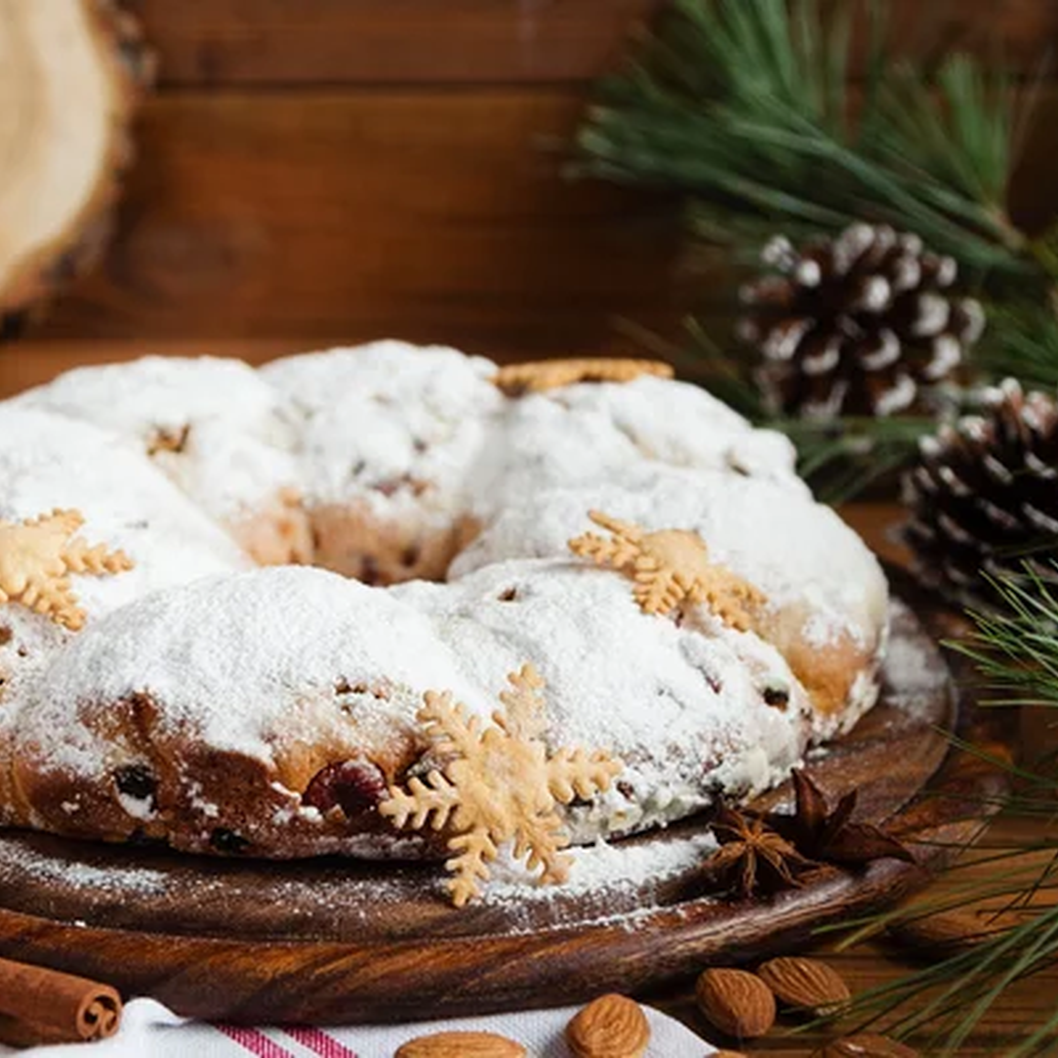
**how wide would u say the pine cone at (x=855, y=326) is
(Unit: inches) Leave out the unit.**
2.1

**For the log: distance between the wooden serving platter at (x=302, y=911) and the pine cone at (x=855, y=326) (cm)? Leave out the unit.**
31.6

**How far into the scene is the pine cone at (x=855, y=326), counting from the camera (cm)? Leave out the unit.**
77.8

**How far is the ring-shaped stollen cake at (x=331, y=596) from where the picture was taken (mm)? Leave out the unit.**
563

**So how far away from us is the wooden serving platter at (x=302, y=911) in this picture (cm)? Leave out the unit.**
53.0

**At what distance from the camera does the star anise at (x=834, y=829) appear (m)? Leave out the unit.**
0.548

